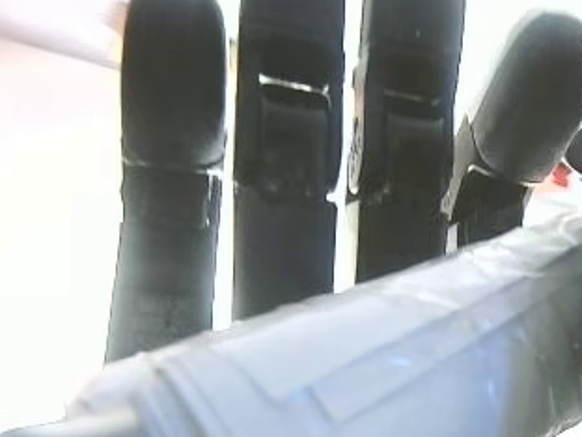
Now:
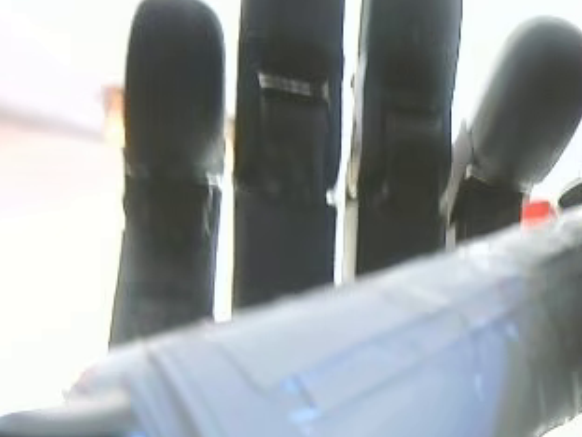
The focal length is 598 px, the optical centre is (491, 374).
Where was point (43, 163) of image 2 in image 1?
[49, 86]
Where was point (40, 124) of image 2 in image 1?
[46, 45]
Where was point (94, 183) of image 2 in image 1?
[99, 110]
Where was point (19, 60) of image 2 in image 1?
out of view
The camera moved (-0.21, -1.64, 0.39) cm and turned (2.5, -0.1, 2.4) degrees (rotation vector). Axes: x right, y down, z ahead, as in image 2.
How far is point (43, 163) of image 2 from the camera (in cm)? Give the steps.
Same point in image 1: (49, 86)
Lens distortion: too large to triangulate
Depth ≈ 28.4 cm
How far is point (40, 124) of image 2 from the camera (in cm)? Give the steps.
Same point in image 1: (46, 45)
Lens distortion: too large to triangulate
Depth ≈ 27.8 cm
